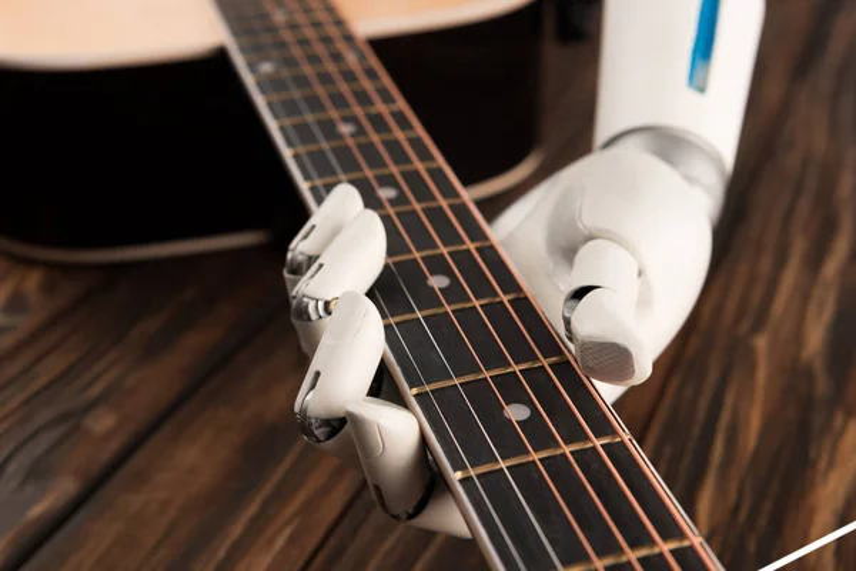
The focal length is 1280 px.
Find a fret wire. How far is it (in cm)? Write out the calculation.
Position in the image: (537, 454)
Edges: (454, 474), (619, 437)
Apparent size = √((619 - 454)² + (474 - 437)²) = 169 px
True size ≈ 4.5 cm
Depth = focal length × true size / apparent size = 1280 × 4.5 / 169 = 34.1 cm
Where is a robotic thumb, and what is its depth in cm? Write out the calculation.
Position in the image: (607, 314)
Edges: (595, 239), (617, 384)
Apparent size = √((617 - 595)² + (384 - 239)²) = 147 px
True size ≈ 4.1 cm
Depth = focal length × true size / apparent size = 1280 × 4.1 / 147 = 35.7 cm
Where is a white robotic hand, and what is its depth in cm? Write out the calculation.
Position in the image: (565, 260)
Edges: (294, 403), (708, 209)
Apparent size = √((708 - 294)² + (403 - 209)²) = 457 px
True size ≈ 13.6 cm
Depth = focal length × true size / apparent size = 1280 × 13.6 / 457 = 38.1 cm
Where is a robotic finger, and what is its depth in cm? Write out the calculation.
Position in the image: (401, 467)
Edges: (357, 400), (454, 536)
Apparent size = √((454 - 357)² + (536 - 400)²) = 167 px
True size ≈ 4.5 cm
Depth = focal length × true size / apparent size = 1280 × 4.5 / 167 = 34.5 cm
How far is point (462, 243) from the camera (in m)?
0.42
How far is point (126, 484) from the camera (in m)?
0.44
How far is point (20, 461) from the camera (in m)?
0.44
